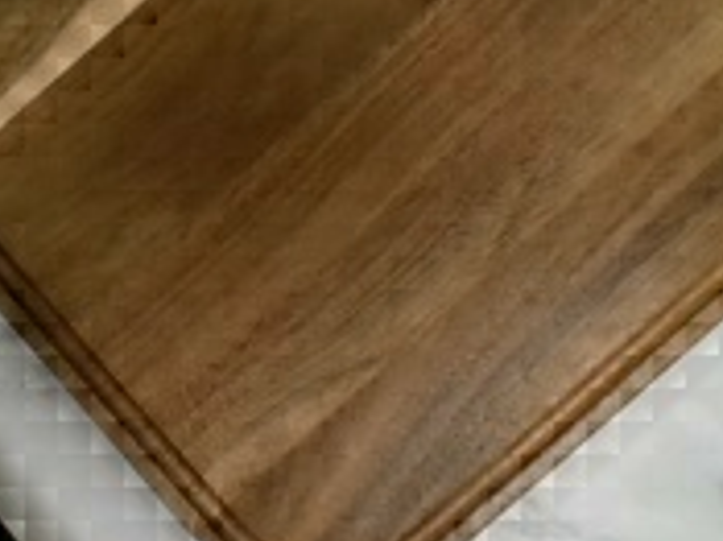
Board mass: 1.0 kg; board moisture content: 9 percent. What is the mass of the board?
The board's mass is 1.0 kg.
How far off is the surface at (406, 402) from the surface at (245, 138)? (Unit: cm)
That's roughly 11.0 centimeters.
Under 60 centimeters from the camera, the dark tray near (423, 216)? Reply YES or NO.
YES
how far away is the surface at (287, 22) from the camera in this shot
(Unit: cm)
45.8 centimeters.
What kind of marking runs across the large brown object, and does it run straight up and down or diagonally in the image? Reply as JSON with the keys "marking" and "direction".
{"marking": "wood grain", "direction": "diagonal"}
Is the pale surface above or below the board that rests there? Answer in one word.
Below
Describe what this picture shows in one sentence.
A close, slightly blurry view shows a brown wooden board with a groove along its edges, lying on a pale whitish surface.
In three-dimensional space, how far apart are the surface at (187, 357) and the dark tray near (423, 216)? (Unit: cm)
My estimate is 9.7 centimeters.
